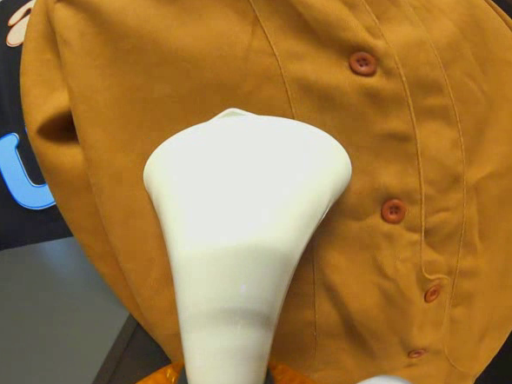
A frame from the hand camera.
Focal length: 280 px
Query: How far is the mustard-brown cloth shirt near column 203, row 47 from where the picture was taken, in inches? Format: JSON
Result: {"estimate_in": 5.7}
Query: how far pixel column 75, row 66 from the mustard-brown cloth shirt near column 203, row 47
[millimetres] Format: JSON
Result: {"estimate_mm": 90}
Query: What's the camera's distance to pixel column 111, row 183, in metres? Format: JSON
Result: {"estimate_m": 0.163}
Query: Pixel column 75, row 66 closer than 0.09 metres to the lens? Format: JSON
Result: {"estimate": false}
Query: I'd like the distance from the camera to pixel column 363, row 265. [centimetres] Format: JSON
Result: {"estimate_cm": 17.5}
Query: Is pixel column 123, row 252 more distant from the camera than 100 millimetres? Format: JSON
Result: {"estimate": true}
